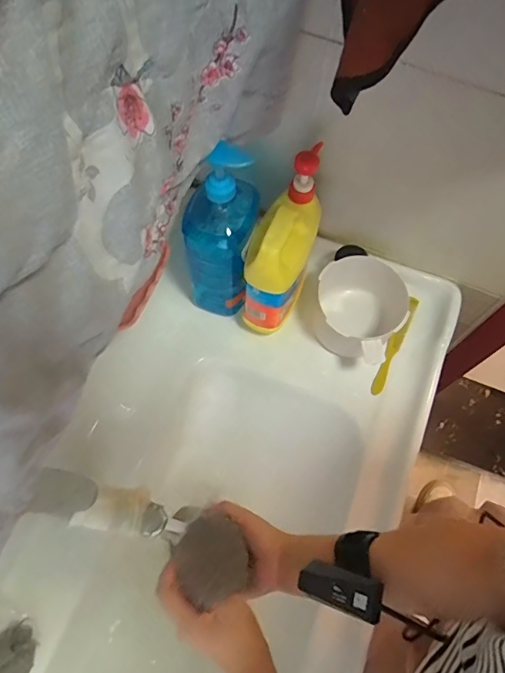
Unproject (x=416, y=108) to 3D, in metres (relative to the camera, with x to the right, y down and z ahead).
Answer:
(0.191, -0.267, 0.546)

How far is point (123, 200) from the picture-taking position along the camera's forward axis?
1.093 ft

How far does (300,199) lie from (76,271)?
1.167 ft

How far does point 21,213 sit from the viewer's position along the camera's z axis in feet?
0.722

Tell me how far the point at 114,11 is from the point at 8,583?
61.8 cm

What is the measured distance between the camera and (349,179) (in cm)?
72.0

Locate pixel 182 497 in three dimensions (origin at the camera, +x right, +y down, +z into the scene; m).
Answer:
(-0.103, 0.237, 0.690)

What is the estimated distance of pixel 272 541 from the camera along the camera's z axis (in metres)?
0.525

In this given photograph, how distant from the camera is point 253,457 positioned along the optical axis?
0.707m

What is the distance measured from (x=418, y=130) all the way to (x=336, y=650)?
0.624 meters

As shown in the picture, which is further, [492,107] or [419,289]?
[419,289]

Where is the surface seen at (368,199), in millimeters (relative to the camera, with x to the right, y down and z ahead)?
(185, -219, 746)

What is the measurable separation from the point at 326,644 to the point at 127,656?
0.861 feet

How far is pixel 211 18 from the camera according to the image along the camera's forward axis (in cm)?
34.6

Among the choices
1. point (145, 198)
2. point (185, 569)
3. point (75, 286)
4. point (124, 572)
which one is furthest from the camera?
point (124, 572)

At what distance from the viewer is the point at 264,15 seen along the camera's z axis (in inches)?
14.11

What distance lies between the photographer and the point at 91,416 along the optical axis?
2.198ft

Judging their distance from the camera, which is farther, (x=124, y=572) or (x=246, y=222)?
(x=124, y=572)

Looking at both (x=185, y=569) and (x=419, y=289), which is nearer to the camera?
(x=185, y=569)

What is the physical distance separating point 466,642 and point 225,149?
1.760 ft

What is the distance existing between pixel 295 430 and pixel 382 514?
0.172 meters

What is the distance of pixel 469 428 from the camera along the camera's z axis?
1.487 m

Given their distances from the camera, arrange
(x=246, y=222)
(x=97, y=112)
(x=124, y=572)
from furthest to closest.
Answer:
(x=124, y=572) > (x=246, y=222) > (x=97, y=112)
